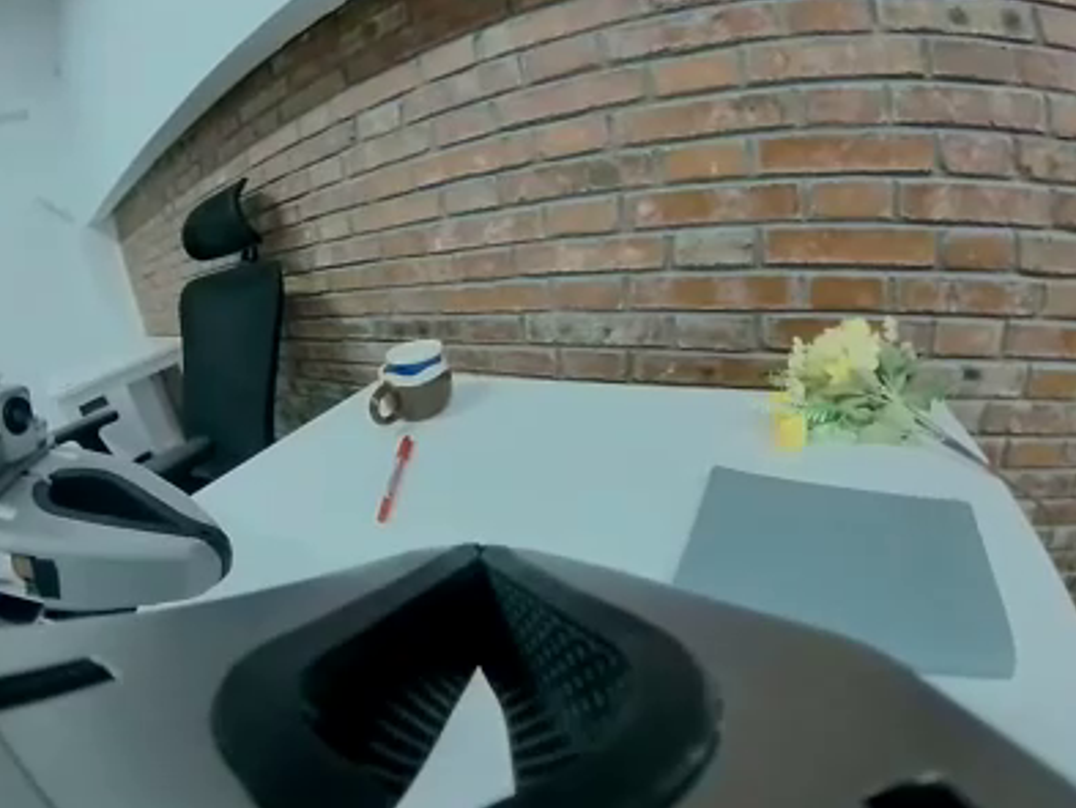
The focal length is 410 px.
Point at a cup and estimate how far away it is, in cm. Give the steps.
Location: (414, 390)
Endpoints: (410, 343), (410, 420)
Apparent size = 420 - 343 = 77 px
Actual size ≈ 9.9 cm
Depth = focal length × actual size / apparent size = 410 × 9.9 / 77 = 52.7 cm
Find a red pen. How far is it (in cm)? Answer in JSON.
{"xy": [406, 445], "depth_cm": 47.2}
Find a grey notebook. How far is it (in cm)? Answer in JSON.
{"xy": [759, 521], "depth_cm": 26.9}
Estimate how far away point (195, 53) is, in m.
0.724
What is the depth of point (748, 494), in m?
0.297
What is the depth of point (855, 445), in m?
0.312
